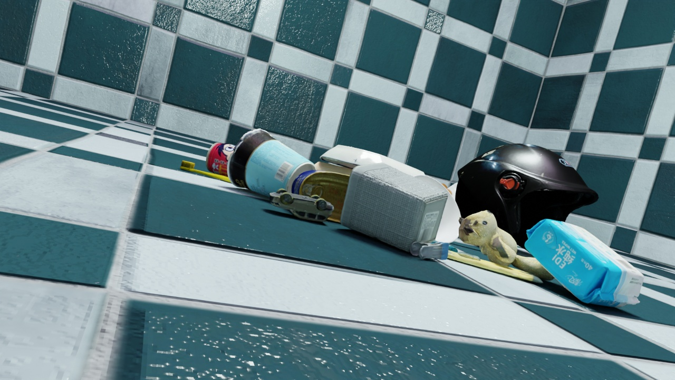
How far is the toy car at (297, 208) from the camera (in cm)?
68.0
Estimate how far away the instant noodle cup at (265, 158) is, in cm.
81.1
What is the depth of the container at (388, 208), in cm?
67.1
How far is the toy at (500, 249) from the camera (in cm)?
71.2
